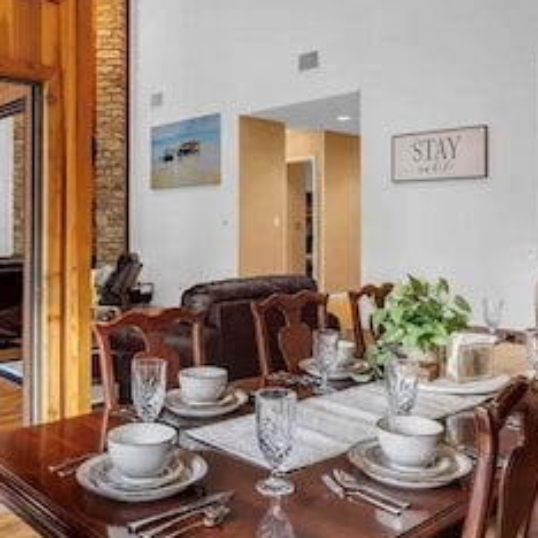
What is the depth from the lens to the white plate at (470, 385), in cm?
212.1
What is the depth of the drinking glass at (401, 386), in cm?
176.3
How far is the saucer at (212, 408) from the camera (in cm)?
197.8
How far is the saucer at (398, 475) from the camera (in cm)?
145.9
